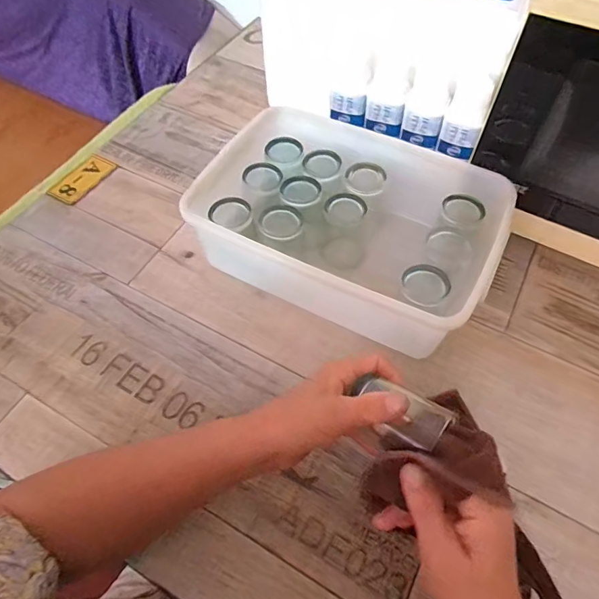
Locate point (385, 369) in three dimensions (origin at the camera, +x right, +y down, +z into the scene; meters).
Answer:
(0.069, 0.056, 0.361)

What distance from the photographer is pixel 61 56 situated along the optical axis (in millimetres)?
1019

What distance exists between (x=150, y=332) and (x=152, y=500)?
19.6cm

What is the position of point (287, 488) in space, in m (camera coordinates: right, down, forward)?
(-0.011, 0.171, 0.406)

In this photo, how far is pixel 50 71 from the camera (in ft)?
3.46

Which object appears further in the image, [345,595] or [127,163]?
[127,163]

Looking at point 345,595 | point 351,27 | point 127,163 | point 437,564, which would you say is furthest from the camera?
point 127,163

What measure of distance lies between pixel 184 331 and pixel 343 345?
173 millimetres

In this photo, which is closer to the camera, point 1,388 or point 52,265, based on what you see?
point 1,388

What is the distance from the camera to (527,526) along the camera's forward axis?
38.9 cm

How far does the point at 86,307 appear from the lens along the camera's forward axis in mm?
501

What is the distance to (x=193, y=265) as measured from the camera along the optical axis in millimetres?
538

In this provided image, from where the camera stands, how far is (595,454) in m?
0.43

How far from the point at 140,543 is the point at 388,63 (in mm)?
547

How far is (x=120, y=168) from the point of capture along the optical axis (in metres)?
0.63

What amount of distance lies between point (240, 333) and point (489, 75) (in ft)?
1.28

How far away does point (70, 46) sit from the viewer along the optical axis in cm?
100.5

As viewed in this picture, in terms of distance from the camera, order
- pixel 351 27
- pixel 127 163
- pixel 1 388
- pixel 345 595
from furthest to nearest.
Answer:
1. pixel 127 163
2. pixel 351 27
3. pixel 1 388
4. pixel 345 595

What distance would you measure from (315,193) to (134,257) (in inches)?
8.99

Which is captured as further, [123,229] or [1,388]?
[123,229]

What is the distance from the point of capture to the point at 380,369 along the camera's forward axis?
36.0cm

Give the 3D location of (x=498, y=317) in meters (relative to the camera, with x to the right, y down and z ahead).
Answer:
(0.220, 0.019, 0.498)

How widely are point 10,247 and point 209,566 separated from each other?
42.5 cm
